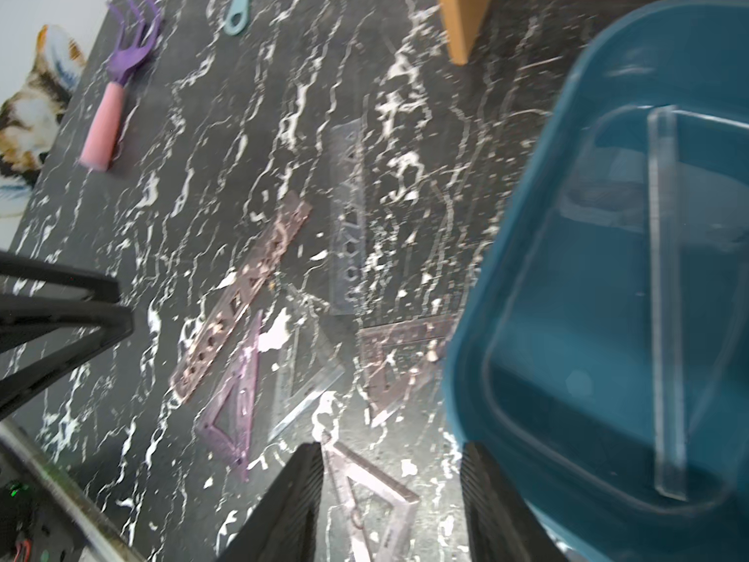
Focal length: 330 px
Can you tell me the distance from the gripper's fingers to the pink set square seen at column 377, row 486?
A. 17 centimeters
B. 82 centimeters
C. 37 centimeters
A

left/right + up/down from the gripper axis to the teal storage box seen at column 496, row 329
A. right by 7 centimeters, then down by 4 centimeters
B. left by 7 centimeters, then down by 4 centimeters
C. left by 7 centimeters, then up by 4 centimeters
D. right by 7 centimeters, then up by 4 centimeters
A

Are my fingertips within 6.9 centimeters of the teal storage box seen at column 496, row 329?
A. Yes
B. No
B

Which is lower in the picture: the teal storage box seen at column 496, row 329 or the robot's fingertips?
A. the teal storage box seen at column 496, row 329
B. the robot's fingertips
B

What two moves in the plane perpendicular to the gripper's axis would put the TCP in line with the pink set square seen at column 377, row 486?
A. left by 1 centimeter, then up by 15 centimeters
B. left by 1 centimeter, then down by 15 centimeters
B

